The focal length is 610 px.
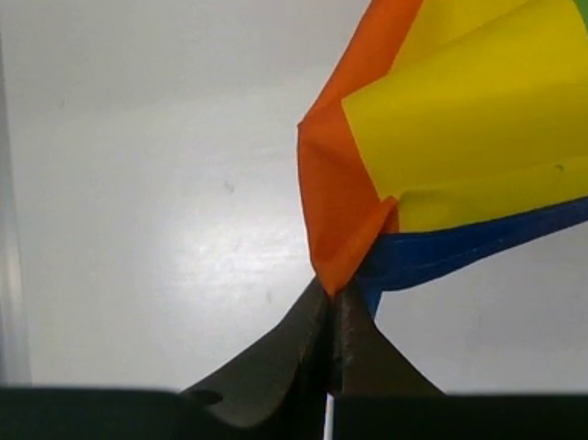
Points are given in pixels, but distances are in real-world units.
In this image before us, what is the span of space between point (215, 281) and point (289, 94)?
14.1 centimetres

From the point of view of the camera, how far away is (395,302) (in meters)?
0.411

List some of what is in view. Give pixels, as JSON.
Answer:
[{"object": "shorts", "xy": [513, 103]}]

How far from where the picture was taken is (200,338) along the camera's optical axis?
430 millimetres

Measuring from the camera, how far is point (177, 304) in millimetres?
434

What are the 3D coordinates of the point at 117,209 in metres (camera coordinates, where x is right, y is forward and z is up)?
(-0.124, 0.442, 0.008)

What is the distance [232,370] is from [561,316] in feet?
1.189

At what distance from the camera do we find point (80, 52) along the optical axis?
44.9 cm

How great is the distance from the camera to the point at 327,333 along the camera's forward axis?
0.112 metres

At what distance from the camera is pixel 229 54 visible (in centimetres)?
43.3

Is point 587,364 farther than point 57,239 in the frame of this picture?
No

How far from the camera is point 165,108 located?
439mm

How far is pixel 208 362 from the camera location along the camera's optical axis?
0.429m

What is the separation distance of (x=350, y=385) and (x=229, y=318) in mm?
353

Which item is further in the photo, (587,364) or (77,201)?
(77,201)

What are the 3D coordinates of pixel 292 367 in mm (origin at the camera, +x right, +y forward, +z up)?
(0, 89, -22)

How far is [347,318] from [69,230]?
37.5 cm
